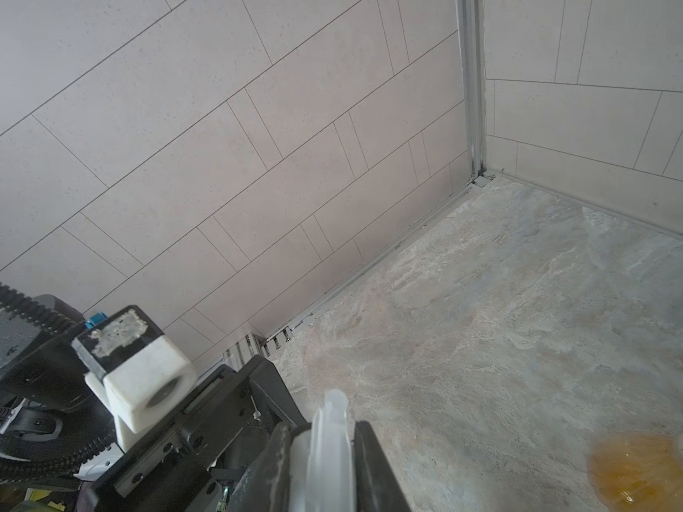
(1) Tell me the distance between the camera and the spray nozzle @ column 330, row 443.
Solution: The spray nozzle @ column 330, row 443 sits about 75 mm away.
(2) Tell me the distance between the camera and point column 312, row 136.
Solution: Point column 312, row 136 sits about 574 mm away.
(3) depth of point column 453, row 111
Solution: The camera is 708 mm from point column 453, row 111.
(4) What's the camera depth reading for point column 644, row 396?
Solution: Looks like 397 mm.
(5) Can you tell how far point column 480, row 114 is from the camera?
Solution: Point column 480, row 114 sits about 706 mm away.
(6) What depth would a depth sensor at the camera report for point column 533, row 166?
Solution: About 673 mm from the camera.
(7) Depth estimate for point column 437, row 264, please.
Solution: It's roughly 652 mm from the lens.
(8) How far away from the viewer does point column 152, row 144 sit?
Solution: I'd estimate 453 mm.
